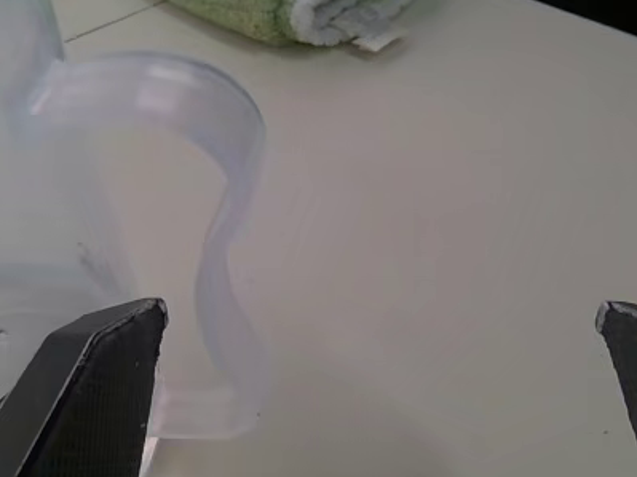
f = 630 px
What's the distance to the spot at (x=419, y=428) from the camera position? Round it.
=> 14 centimeters.
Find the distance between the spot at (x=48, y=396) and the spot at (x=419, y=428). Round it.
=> 10 centimeters.
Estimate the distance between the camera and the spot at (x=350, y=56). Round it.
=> 28 centimeters.
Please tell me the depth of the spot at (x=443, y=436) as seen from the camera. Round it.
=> 14 centimeters.
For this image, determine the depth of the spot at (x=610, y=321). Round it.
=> 10 centimeters.
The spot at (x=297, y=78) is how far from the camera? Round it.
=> 26 centimeters.
